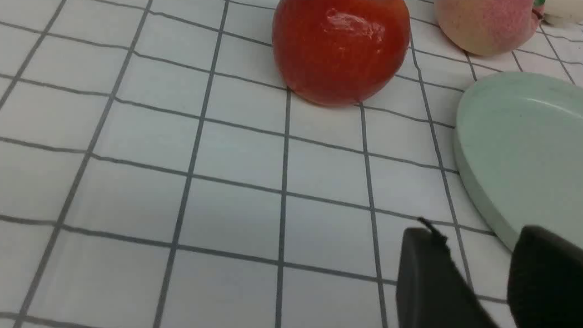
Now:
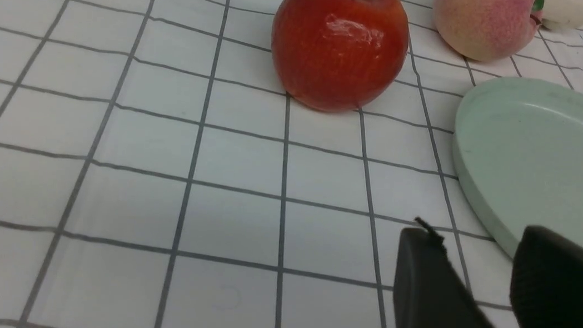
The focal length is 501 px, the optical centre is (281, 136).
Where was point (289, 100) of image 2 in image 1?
[290, 94]
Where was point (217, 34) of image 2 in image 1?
[217, 29]
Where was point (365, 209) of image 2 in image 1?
[366, 203]
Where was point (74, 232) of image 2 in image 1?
[73, 225]
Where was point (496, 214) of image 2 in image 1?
[497, 209]
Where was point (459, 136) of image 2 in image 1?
[460, 131]
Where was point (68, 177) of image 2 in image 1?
[67, 170]
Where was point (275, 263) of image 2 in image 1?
[275, 257]
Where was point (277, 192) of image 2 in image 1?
[278, 187]
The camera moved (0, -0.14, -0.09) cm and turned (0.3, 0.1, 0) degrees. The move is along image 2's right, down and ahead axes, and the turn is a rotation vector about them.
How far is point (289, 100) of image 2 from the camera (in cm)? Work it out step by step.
Same point in image 1: (290, 94)
Lens distortion: small
With the camera's turn undone = (290, 94) rotated by (-0.3, -0.1, 0) degrees = (289, 97)
Parallax in y = 97 − 100 = -3 px, too small to triangulate
Estimated depth ≈ 30.1 cm
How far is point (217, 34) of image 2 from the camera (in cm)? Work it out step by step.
Same point in image 1: (217, 29)
Lens distortion: small
With the camera's turn undone = (217, 29) rotated by (-0.3, -0.1, 0) degrees = (216, 32)
Parallax in y = 32 − 34 = -2 px, too small to triangulate
Estimated depth ≈ 32.5 cm
